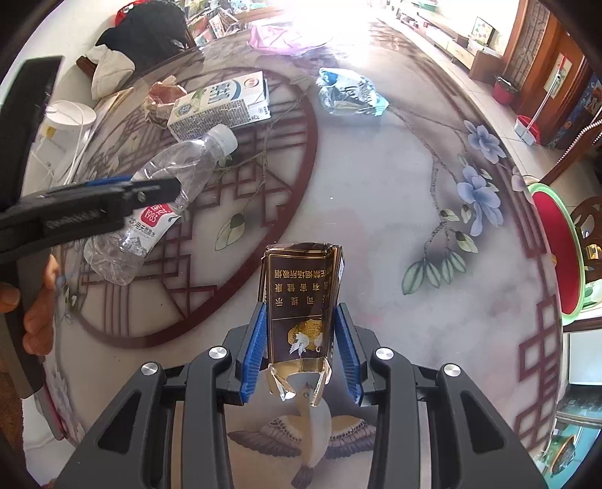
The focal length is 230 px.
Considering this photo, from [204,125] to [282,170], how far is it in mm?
108

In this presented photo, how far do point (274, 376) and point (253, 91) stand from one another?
23.7 cm

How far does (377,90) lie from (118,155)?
0.376 m

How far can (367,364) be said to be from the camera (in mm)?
72

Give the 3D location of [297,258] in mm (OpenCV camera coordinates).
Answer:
(-2, 3, 121)

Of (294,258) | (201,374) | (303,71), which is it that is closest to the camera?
(201,374)

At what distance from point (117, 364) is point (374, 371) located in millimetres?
235

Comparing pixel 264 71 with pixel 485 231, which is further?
pixel 264 71

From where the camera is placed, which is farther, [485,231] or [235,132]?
[235,132]

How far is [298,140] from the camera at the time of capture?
0.199 m

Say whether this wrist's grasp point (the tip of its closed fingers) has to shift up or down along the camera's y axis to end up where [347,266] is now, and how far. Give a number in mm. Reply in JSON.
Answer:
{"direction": "up", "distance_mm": 28}

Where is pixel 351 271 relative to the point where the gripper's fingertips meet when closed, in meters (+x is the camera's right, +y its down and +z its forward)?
(0.034, -0.025, 0.029)

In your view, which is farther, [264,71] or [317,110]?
[264,71]

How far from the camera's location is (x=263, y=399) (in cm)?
13.8

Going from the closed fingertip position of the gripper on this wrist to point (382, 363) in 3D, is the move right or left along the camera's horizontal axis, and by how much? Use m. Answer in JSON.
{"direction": "right", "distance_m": 0.027}

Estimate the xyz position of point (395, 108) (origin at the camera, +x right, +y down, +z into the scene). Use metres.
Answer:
(0.103, -0.159, 0.202)

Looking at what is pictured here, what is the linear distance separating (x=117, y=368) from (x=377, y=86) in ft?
1.398

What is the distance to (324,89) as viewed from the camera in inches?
7.45

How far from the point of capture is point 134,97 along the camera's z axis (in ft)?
1.052

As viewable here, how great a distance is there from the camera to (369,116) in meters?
0.200

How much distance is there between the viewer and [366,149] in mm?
187

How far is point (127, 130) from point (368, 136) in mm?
385

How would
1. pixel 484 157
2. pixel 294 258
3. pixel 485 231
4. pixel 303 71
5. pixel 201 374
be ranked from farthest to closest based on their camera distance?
pixel 303 71 → pixel 484 157 → pixel 485 231 → pixel 294 258 → pixel 201 374

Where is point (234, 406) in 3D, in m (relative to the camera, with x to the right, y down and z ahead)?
(-0.049, 0.112, 0.138)

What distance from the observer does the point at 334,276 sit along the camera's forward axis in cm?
11.8

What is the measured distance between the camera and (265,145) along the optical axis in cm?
20.2

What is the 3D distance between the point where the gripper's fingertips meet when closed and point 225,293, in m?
0.067
